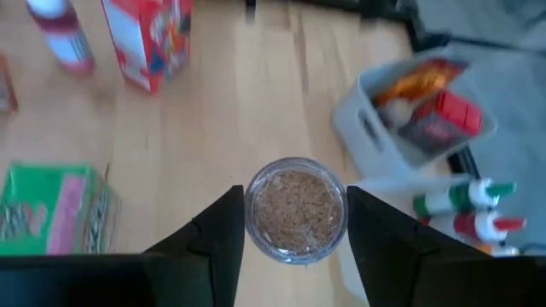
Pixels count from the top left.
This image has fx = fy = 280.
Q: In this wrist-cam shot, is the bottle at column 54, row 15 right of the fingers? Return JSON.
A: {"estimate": false}
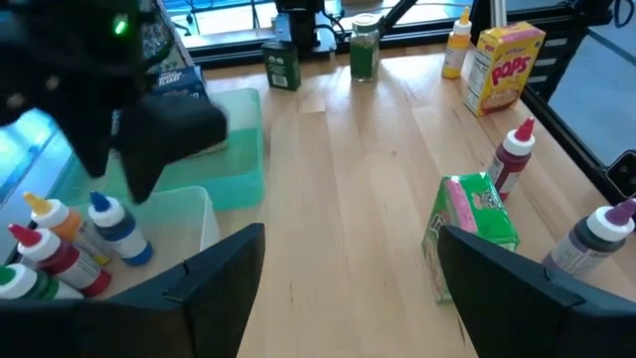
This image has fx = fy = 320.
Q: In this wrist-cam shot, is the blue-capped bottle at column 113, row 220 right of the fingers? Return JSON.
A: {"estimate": false}
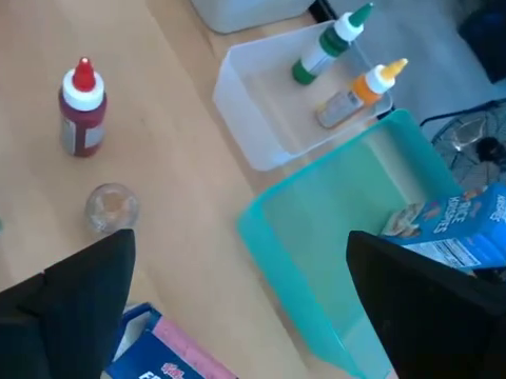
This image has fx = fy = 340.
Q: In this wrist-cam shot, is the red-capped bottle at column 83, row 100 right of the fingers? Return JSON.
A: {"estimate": false}
